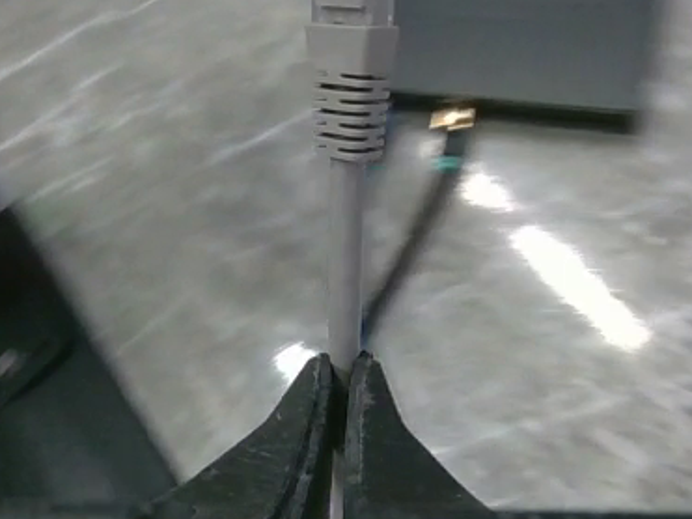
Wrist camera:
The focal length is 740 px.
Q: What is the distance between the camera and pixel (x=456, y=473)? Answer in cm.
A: 33.4 cm
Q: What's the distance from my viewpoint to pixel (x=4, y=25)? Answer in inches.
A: 21.1 in
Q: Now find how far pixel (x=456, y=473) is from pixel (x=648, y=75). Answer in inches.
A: 8.1 in
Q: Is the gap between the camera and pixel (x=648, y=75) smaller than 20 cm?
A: no
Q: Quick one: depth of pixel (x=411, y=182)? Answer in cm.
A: 38.6 cm
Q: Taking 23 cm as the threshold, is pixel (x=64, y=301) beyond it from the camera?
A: yes
